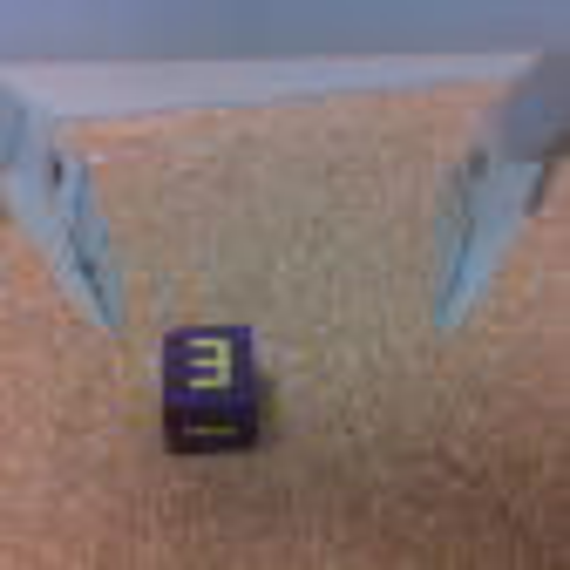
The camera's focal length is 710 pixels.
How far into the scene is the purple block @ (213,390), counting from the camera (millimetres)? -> ~257 mm
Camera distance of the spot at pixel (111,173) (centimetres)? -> ~38.9 cm
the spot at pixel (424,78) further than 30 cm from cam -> Yep
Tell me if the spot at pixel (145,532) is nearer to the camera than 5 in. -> Nope
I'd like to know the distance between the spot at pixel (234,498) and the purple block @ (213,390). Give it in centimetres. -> ~4.4 cm
